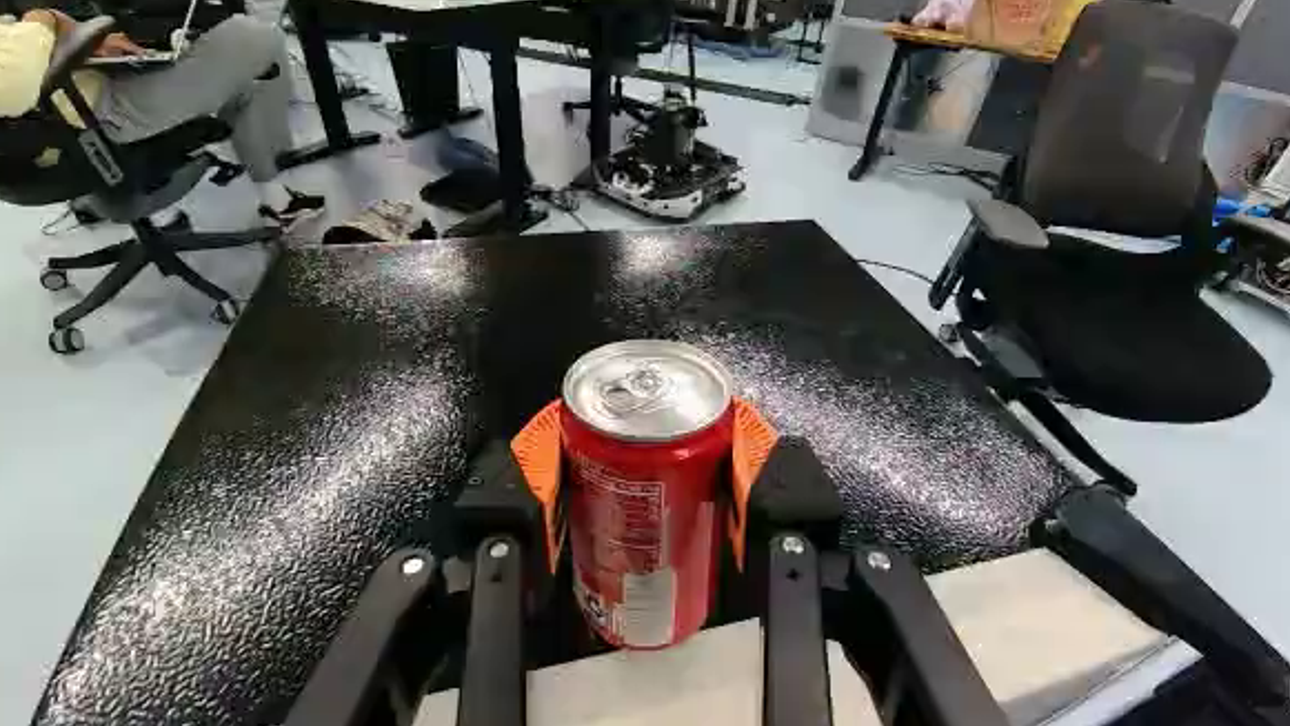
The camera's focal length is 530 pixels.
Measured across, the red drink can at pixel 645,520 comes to 2 inches.
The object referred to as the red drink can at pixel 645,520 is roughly 4 inches long.
